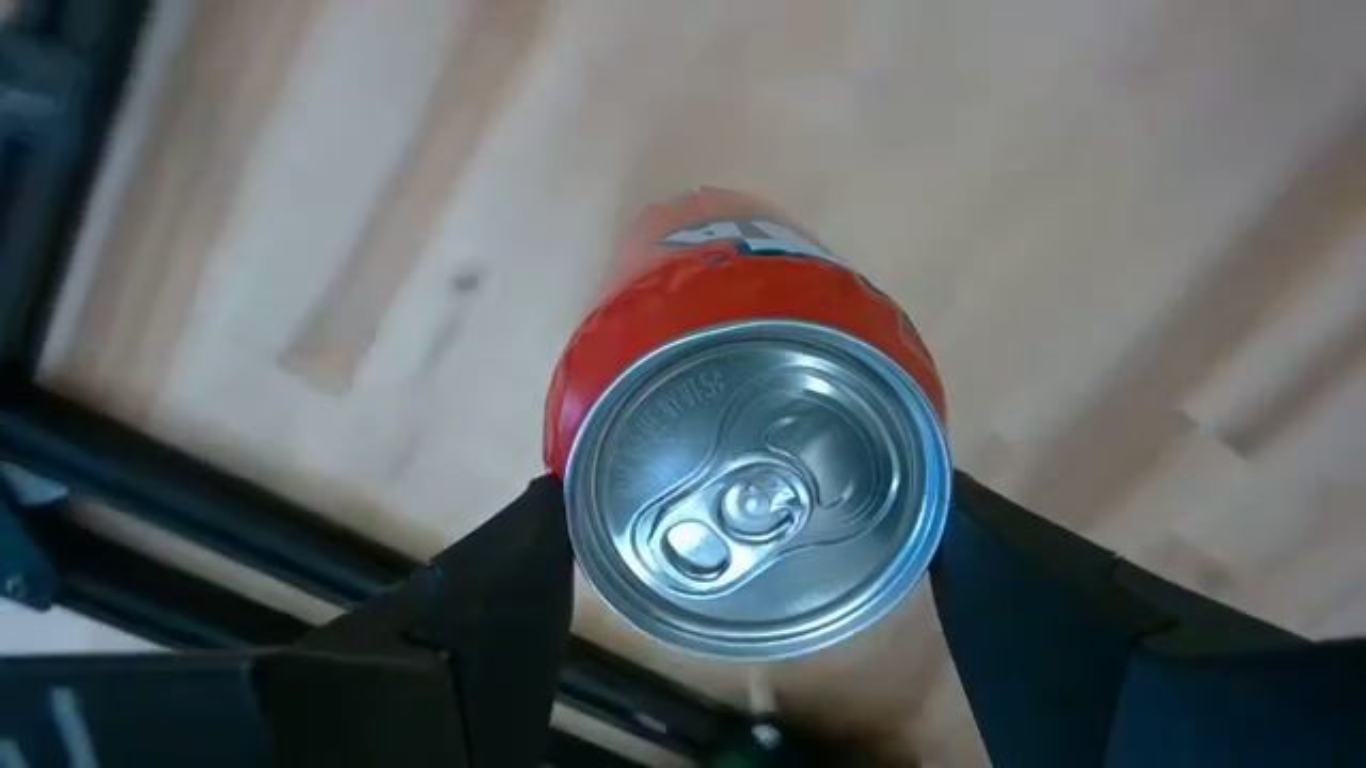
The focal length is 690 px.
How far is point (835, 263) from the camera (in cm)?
9.7
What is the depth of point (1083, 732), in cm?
6.8
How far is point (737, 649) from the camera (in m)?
0.099
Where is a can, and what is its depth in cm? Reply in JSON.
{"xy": [748, 444], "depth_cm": 9.2}
